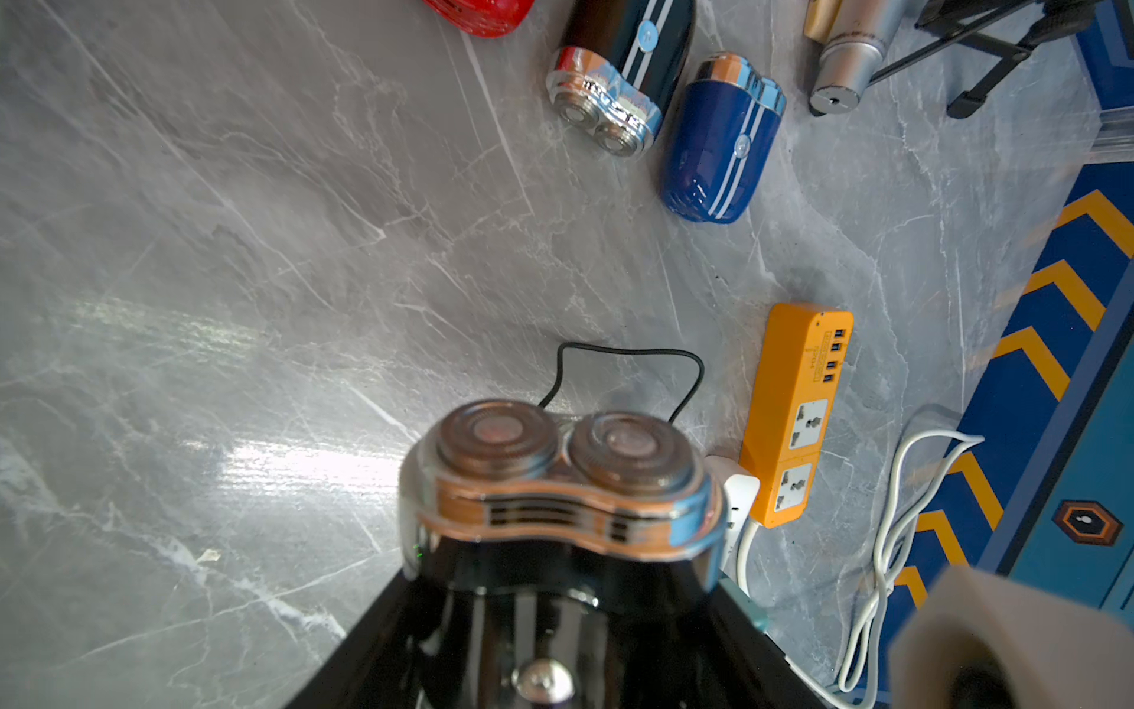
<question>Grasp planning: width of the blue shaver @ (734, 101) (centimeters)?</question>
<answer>5.0 centimeters.</answer>
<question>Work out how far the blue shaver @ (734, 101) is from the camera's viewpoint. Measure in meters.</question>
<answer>0.190 meters.</answer>
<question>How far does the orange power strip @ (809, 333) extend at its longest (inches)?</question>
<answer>6.2 inches.</answer>
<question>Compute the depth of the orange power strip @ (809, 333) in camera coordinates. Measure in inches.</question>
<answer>10.4 inches.</answer>
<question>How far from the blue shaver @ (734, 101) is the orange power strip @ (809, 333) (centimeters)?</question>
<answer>15.1 centimeters.</answer>
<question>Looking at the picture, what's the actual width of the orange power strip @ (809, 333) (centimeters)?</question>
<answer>5.7 centimeters.</answer>
